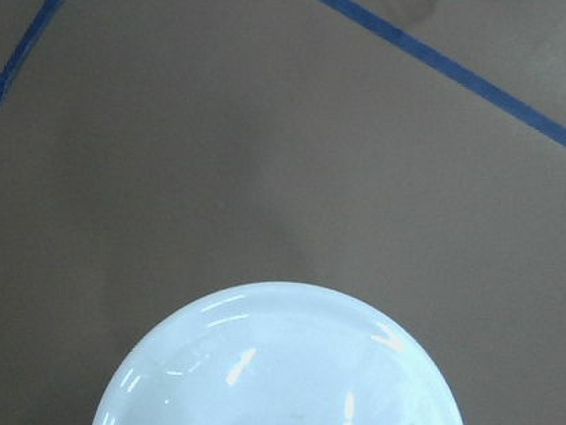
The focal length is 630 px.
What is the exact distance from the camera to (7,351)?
0.341 meters

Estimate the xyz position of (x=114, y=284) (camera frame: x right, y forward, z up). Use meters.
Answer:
(-0.095, 0.349, -0.041)

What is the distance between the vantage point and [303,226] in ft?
1.187

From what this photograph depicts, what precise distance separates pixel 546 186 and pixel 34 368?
0.310 meters

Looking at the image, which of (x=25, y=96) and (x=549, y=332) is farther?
(x=549, y=332)

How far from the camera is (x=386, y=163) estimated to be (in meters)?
0.368

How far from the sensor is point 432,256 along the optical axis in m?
0.369

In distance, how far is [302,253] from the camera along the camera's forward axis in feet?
1.186

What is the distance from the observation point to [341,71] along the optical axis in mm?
366

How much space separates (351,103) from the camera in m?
0.366

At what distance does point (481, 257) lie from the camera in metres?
0.372

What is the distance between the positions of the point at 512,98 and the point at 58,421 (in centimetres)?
31.8

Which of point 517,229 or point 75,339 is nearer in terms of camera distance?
point 75,339

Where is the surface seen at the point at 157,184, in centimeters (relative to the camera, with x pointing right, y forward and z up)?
(-7.1, 35.3, 1.6)

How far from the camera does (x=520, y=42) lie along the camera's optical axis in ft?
1.239

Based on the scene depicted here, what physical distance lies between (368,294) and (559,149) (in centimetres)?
14.1

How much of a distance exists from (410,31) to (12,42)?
0.229m

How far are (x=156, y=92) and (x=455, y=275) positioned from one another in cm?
20.1

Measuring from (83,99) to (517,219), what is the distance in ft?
0.852

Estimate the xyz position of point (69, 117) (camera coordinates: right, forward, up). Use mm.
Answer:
(-121, 348, 54)
